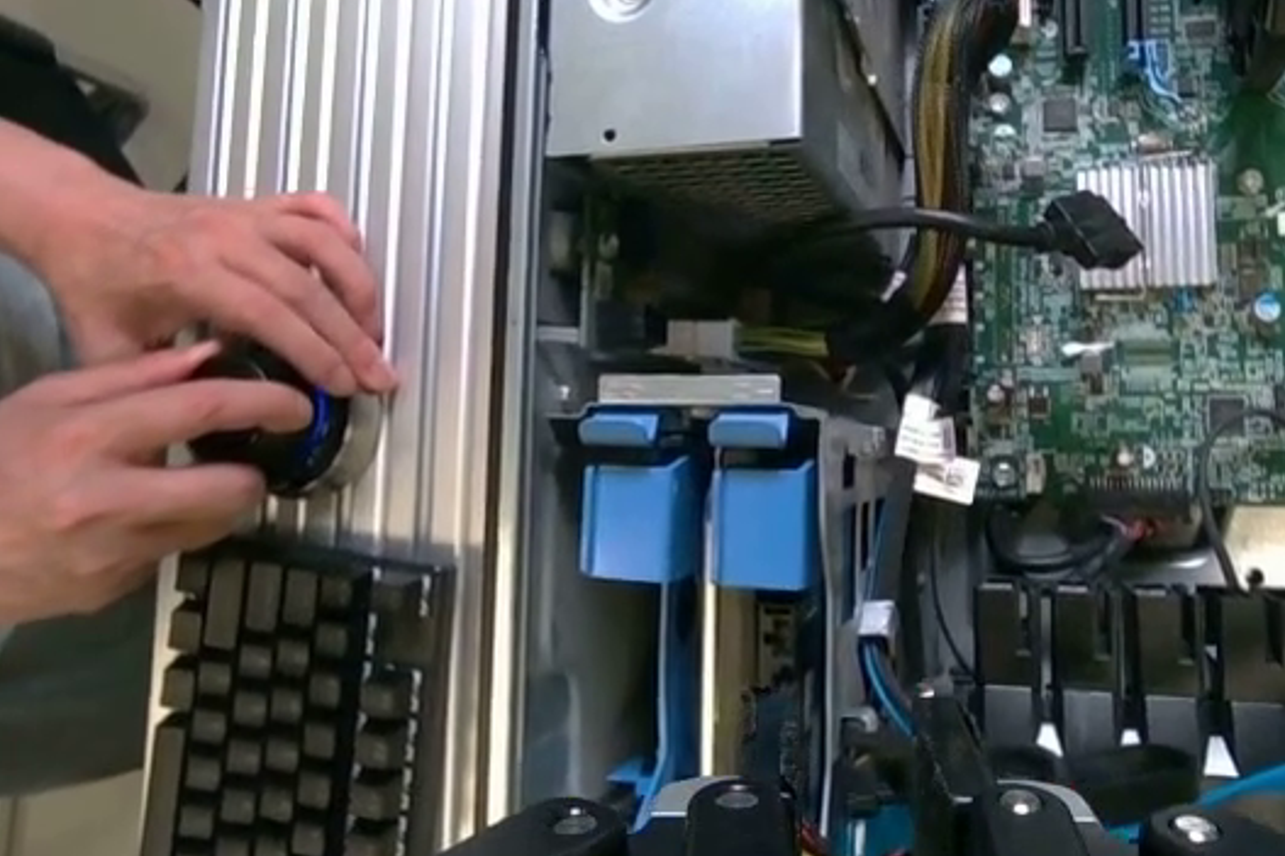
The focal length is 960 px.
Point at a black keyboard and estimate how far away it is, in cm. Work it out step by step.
Location: (298, 742)
Opposite edges: (156, 731), (439, 763)
Apparent size = sqrt((439 - 156)^2 + (763 - 731)^2) = 285 px
True size: about 12.3 cm
Distance from the camera = focal length * true size / apparent size = 960 * 12.3 / 285 = 41.4 cm
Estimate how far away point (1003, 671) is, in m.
0.26
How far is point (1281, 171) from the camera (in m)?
0.32
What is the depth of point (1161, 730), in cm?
24.3
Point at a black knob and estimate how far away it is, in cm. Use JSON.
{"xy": [293, 462], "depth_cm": 40.0}
